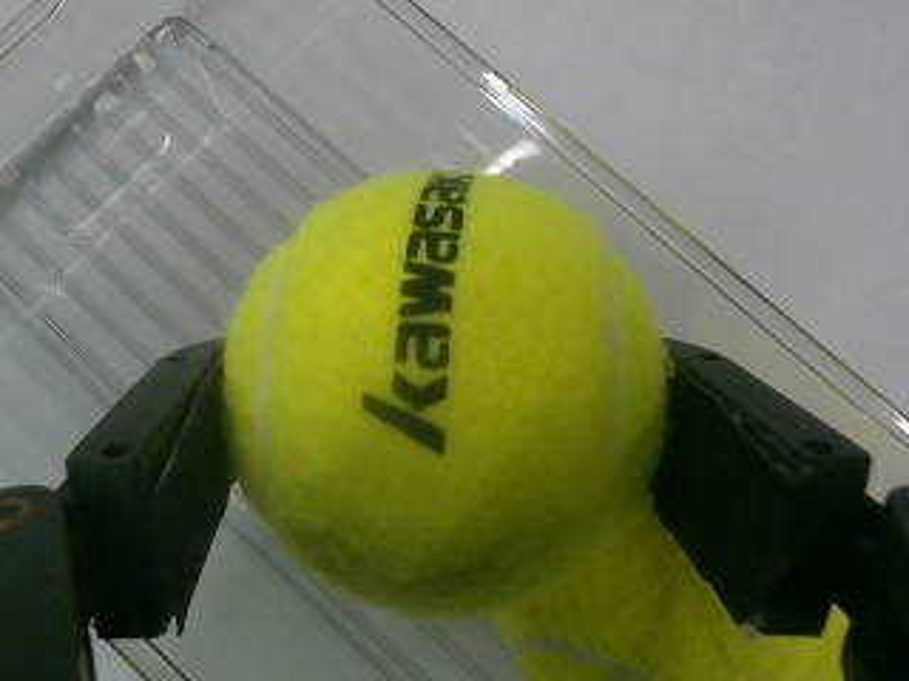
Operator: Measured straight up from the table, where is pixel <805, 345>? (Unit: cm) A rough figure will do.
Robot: 0
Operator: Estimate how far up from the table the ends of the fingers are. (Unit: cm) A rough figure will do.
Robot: 5
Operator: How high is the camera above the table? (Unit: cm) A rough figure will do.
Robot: 16
